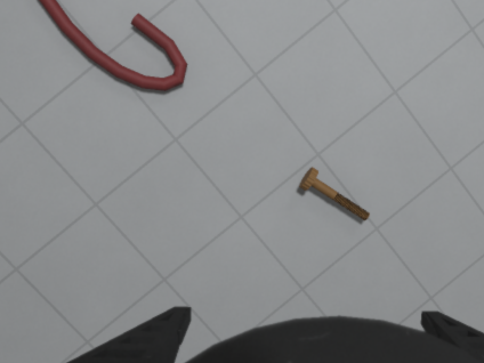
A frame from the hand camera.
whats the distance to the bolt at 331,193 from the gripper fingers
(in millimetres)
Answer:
85 mm
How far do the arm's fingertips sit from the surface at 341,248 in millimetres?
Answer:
90 mm
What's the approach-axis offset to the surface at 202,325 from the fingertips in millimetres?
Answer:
78 mm
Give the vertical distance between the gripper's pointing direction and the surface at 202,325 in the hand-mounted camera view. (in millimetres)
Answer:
down 43 mm
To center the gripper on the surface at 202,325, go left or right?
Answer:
left
